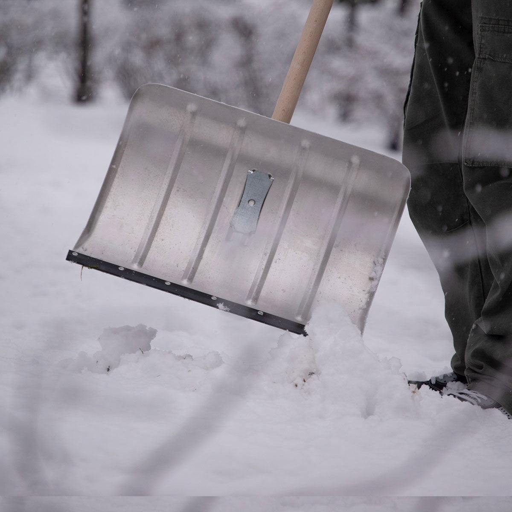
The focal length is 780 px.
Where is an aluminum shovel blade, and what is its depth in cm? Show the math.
Position in the image: (241, 212)
Edge pixels: (103, 184), (390, 240)
Apparent size = sqrt((390 - 103)**2 + (240 - 184)**2) = 292 px
Physical size ~ 48.1 cm
Distance = focal length * physical size / apparent size = 780 * 48.1 / 292 = 128.5 cm
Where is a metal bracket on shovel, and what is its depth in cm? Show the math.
Position in the image: (251, 202)
Edge pixels: (240, 232), (262, 172)
Apparent size = sqrt((262 - 240)**2 + (232 - 172)**2) = 64 px
Physical size ~ 10.5 cm
Distance = focal length * physical size / apparent size = 780 * 10.5 / 64 = 128.0 cm
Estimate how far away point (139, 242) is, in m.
1.269
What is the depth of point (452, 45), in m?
1.386
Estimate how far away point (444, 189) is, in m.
1.405
